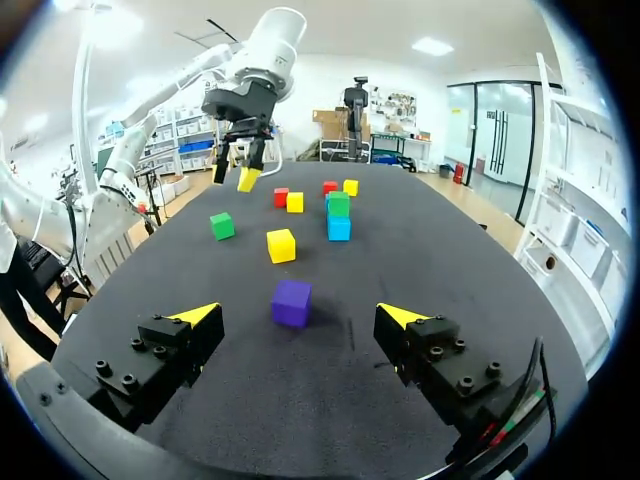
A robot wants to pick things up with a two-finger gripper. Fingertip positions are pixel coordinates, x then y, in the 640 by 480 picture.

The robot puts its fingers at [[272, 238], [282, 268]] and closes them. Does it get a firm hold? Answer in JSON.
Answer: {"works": true}

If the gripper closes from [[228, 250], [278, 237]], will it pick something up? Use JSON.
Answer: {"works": false, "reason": "misses"}

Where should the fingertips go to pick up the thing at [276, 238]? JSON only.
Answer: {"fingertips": [[261, 254], [300, 248]]}

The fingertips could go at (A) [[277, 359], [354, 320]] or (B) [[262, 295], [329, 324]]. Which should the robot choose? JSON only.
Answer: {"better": "B", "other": "misses"}

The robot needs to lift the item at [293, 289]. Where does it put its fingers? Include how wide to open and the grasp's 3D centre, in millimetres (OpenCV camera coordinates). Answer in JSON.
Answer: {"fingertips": [[267, 305], [320, 314]], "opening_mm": 52, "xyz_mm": [-11, 72, 188]}

